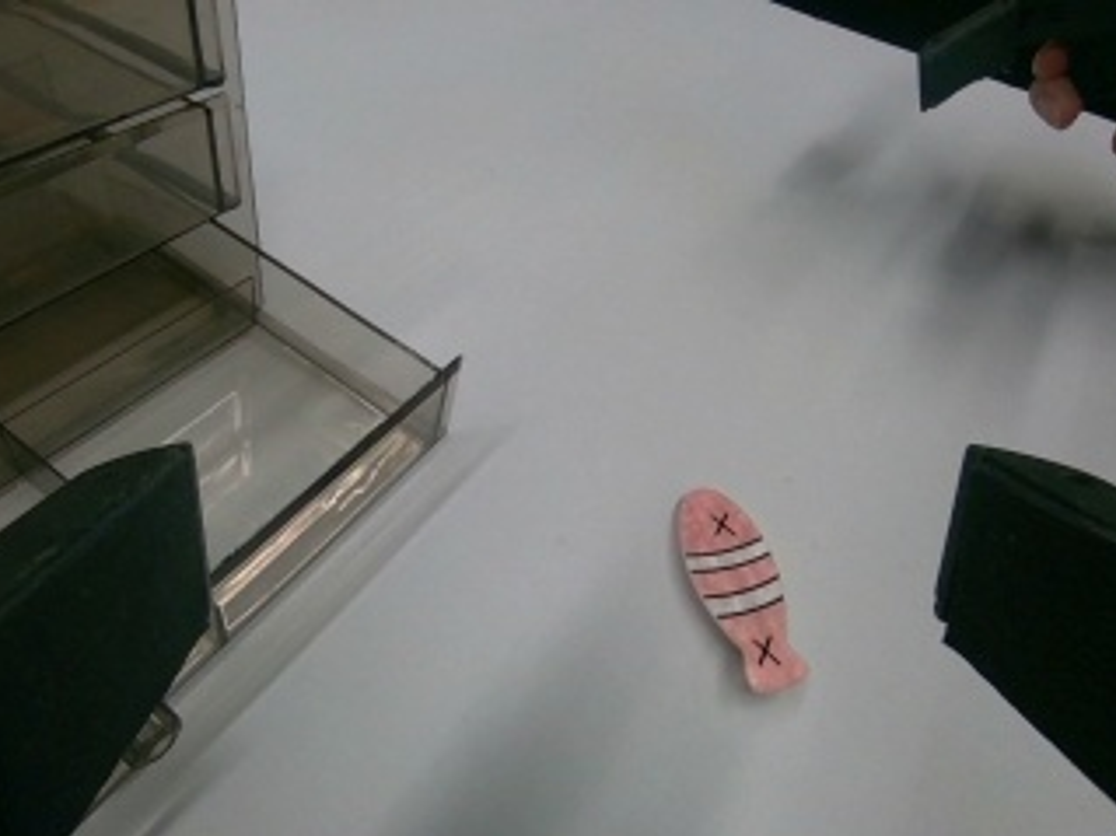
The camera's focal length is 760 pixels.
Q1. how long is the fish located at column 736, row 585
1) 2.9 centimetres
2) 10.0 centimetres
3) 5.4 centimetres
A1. 3) 5.4 centimetres

